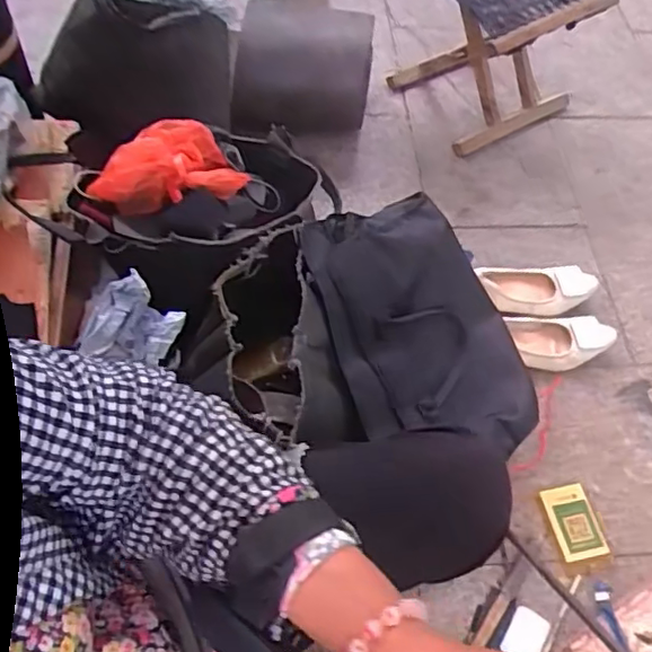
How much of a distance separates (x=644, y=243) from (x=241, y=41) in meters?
0.925

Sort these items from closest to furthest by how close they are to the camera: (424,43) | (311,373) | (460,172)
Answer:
(311,373) → (460,172) → (424,43)

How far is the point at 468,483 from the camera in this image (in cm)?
49.7

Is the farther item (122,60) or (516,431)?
(122,60)

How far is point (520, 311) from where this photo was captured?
104.1 centimetres

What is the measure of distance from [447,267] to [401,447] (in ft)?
1.494

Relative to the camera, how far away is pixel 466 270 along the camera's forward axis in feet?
3.006

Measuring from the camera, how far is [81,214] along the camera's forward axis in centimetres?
85.0

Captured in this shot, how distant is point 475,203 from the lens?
48.22 inches

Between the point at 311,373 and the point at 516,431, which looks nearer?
the point at 311,373

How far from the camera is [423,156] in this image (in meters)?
1.294

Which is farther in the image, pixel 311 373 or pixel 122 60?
pixel 122 60

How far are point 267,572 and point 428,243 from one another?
2.179 feet

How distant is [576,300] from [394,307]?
0.369m

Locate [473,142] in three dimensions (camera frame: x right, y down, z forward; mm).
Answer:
(289, -360, 1283)

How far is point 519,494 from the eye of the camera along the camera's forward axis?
0.911m

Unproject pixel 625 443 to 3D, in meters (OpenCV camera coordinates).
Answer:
(0.442, 0.174, 0.963)

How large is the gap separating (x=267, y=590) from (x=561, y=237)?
1012 millimetres

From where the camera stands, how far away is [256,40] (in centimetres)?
139.8

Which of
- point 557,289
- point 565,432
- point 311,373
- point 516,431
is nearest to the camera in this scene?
point 311,373

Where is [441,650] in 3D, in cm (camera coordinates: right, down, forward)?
(4.9, 13.7, 27.5)

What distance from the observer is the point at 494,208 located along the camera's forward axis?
1.217 meters

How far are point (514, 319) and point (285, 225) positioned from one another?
15.97 inches
